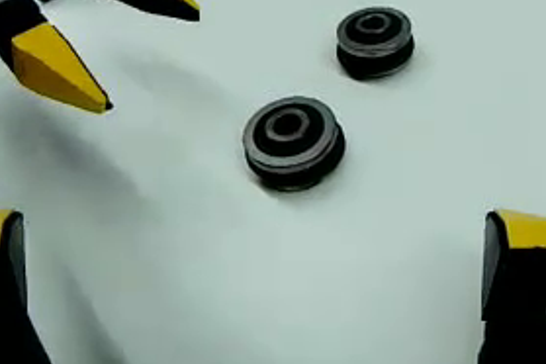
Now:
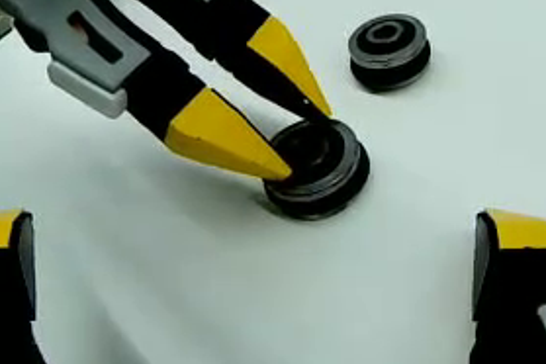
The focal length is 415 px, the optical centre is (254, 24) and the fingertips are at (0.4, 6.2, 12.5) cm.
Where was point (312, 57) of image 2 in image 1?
[300, 39]
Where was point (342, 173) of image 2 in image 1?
[320, 150]
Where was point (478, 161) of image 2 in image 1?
[460, 150]
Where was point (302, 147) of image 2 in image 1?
[282, 123]
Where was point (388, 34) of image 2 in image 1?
[376, 25]
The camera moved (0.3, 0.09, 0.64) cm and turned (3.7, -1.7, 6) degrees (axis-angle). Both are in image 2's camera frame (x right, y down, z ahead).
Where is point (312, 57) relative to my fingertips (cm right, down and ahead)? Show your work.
Match in image 1: (300, 39)
Lens distortion: small
Corrected for the turn = (300, 39) rotated by (-3.7, 1.7, -6) degrees = (315, 60)
Parallax in x = 315 − 312 = 3 px, too small to triangulate
Depth by eye ≈ 24.7 cm
Right of the camera = (x − centre x) × depth ÷ focal length = (312 − 254) × 24.7 ÷ 415 = 3.5 cm
Down from the camera = (y − centre y) × depth ÷ focal length = (57 − 24) × 24.7 ÷ 415 = 2.0 cm
Offset = (right, down, depth) − fingertips = (3.5, 2.0, 24.7) − (0.4, 6.2, 12.5) = (3.1, -4.2, 12.2) cm
Would closing now pinch that exact spot? no
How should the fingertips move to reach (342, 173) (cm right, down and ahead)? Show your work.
Match in image 1: (320, 150)
Lens distortion: small
Corrected for the turn = (320, 150) rotated by (-3.7, 1.7, -6) degrees = (349, 172)
Parallax in x = 349 − 342 = 7 px, too small to triangulate
Depth by eye ≈ 14.4 cm
Right of the camera ≈ 3.3 cm
Down from the camera ≈ 5.5 cm
Offset = (right, down, depth) − fingertips = (3.3, 5.5, 14.4) − (0.4, 6.2, 12.5) = (2.9, -0.7, 1.9) cm
Would closing now pinch that exact spot? no
